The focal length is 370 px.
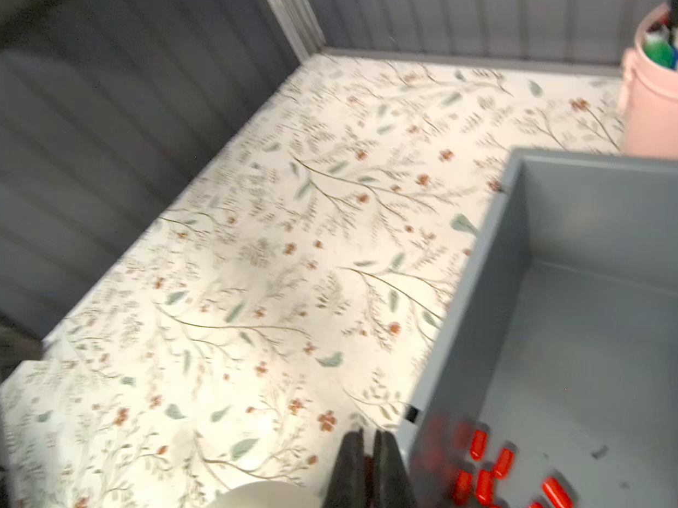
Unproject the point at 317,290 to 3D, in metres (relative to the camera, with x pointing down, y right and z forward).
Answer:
(0.036, -0.021, 0.398)

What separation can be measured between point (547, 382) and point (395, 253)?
17.8 centimetres

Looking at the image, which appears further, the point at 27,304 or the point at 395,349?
the point at 27,304

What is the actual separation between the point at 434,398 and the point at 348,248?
24.4 centimetres

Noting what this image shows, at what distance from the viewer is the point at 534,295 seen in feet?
0.937

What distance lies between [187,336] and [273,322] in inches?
4.70

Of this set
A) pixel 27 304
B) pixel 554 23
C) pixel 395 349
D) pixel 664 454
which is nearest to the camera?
pixel 664 454

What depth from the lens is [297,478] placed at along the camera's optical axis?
0.306m

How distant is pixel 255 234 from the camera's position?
1.628ft

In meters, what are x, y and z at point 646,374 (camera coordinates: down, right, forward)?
(0.075, 0.207, 0.229)

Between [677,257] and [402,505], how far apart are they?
0.264 meters

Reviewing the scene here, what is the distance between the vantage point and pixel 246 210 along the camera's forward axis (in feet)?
1.744

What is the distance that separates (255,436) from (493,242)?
0.874ft

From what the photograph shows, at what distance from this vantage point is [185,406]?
1.308 ft

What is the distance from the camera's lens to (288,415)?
1.113 ft

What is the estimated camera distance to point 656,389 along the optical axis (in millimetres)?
223

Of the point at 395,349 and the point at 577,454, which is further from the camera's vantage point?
the point at 395,349

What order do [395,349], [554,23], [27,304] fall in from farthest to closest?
[27,304], [554,23], [395,349]

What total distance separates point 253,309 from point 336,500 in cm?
36.7

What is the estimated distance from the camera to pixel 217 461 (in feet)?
1.141

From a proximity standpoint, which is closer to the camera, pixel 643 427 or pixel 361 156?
pixel 643 427

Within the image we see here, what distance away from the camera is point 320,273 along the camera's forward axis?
409mm

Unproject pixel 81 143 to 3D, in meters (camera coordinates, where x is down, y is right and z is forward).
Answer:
(-0.151, -0.370, 0.569)
